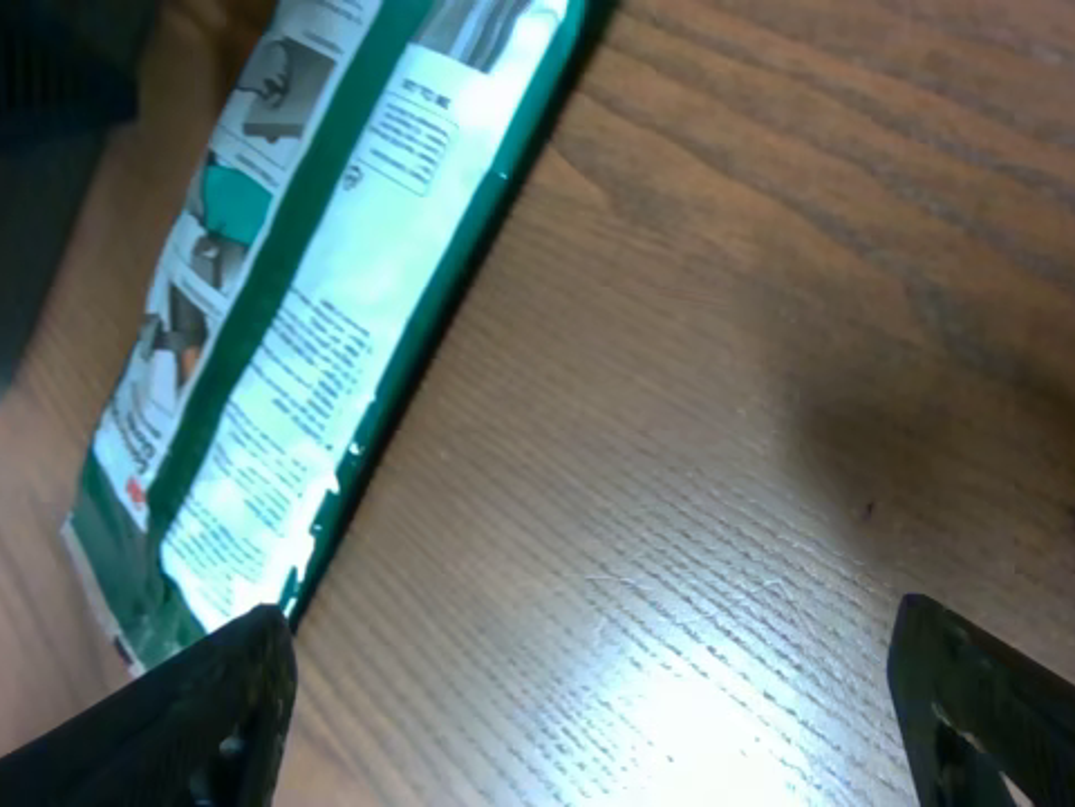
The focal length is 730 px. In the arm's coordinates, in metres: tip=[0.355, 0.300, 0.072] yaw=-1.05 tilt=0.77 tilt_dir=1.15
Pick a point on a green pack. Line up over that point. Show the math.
Green pack: at (388, 108)
Where the gripper would land: (756, 606)
Error right in the image ≈ -0.099 m
Error up in the image ≈ 0.140 m
Image right, in the arm's axes = (cos(yaw), sin(yaw)) = (cos(-1.05), sin(-1.05)) = (0.498, -0.867)
Image up, in the arm's axes = (-sin(yaw), cos(yaw)) = (0.867, 0.498)
Move = error right × image right + error up × image up = -0.099 × (0.498, -0.867) + 0.140 × (0.867, 0.498) = (0.072, 0.156) m
New position = tip + move = (0.355, 0.300) + (0.072, 0.156) = (0.427, 0.456) m
Distance to move = √(0.072² + 0.156²) = 0.172 m
Lined up to begin with (within 0.02 m)? 0.172 ≥ 0.02, so no
